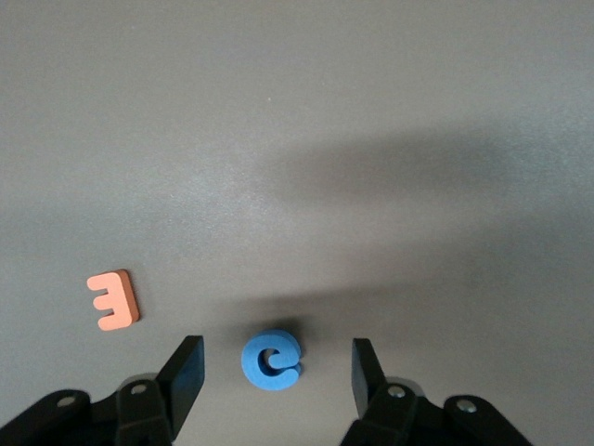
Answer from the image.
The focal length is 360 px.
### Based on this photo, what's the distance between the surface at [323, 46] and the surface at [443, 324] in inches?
6.1

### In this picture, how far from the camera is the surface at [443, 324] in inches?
7.4

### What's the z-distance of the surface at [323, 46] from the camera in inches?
7.0

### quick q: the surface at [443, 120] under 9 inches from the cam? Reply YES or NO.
YES

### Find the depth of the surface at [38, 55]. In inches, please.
7.5

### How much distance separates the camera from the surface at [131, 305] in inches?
7.8

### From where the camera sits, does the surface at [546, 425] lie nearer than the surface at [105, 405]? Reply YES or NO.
NO

